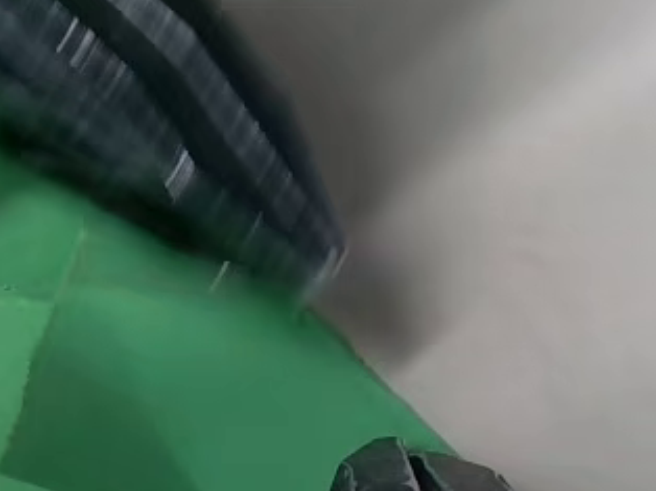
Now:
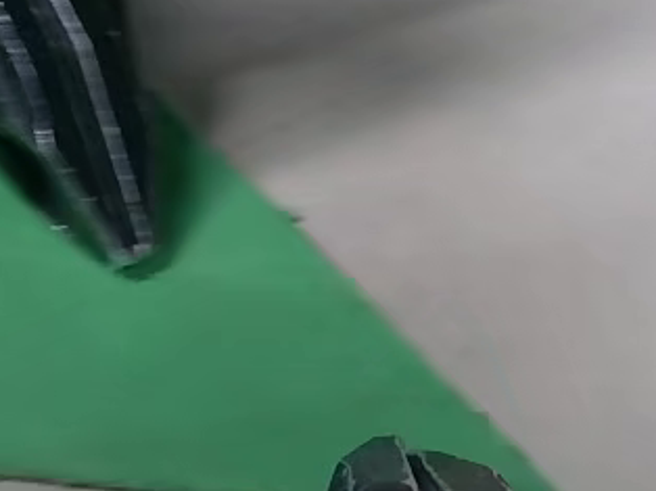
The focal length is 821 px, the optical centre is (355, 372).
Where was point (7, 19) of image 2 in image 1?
moved
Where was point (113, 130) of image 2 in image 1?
moved
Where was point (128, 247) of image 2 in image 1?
moved
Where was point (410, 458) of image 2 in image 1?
on the gripper
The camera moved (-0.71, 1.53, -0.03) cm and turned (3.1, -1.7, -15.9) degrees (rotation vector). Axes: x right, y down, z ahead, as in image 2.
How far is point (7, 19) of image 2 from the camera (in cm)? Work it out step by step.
Same point in image 1: it moved, so can't triangulate
Depth ≈ 10.3 cm
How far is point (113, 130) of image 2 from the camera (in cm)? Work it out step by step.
Same point in image 1: it moved, so can't triangulate
Depth ≈ 10.8 cm
